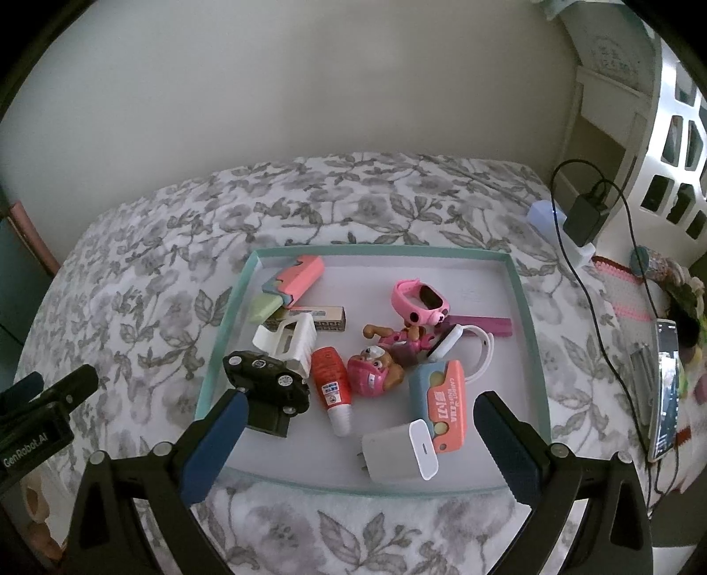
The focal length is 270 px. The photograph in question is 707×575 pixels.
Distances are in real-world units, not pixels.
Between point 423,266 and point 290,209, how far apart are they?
8.35 inches

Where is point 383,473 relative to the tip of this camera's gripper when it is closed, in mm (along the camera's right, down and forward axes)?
(16, 74, 34)

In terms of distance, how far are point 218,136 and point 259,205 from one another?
0.284 meters

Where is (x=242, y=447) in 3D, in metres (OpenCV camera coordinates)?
(-0.102, 0.119, 0.203)

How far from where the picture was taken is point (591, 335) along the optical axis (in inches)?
9.13

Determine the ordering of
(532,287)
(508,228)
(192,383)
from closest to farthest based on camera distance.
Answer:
(192,383) → (532,287) → (508,228)

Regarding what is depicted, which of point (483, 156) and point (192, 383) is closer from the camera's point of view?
point (192, 383)

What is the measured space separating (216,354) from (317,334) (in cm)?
10.0

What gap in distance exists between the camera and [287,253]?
29.6cm

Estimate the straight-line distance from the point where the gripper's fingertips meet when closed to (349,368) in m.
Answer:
0.075

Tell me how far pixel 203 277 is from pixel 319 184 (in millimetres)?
235

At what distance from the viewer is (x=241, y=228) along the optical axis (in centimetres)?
35.6

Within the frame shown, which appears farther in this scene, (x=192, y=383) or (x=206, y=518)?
(x=192, y=383)

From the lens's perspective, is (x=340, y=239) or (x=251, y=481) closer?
(x=251, y=481)

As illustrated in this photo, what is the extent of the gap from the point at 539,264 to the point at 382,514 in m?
0.332

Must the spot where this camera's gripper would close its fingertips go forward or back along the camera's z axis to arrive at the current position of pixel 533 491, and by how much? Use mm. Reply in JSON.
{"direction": "back", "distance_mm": 76}

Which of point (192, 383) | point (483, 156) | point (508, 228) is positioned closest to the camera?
point (192, 383)

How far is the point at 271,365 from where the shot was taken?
186mm

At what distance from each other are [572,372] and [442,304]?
16.6 cm

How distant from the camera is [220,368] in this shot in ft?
0.775

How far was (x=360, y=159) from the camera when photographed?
45.4 centimetres

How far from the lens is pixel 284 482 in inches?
7.31

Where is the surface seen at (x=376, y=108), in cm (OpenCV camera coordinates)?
(3.6, -40.3, 42.9)

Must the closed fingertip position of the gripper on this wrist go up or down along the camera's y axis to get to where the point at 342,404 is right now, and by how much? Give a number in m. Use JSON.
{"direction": "down", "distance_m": 0.036}

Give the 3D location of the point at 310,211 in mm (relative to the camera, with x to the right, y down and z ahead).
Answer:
(-67, -143, 364)

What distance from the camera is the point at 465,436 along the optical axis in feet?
0.641

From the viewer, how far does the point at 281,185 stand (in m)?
0.421
